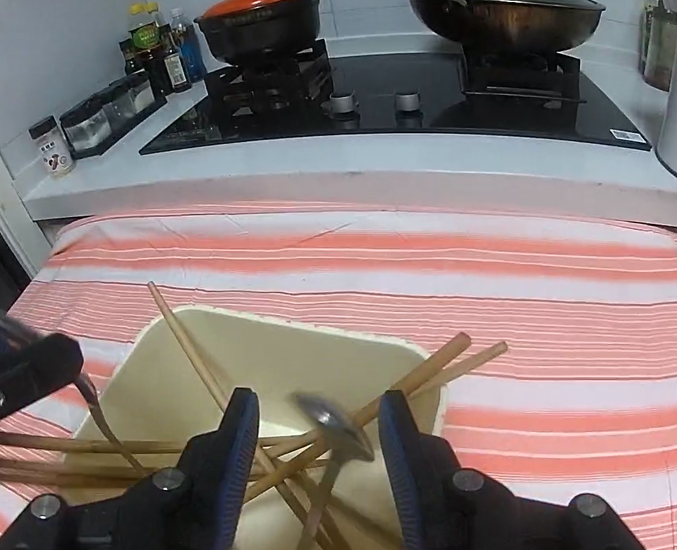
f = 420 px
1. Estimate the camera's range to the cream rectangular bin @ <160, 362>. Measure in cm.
21.3 cm.
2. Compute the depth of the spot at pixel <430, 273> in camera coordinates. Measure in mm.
383 mm.
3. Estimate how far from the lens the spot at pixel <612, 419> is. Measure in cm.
24.6 cm.
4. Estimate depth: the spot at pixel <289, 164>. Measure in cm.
48.0 cm.
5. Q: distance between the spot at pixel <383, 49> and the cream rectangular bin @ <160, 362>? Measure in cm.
88.4 cm.
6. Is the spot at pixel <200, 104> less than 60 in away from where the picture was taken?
Yep.
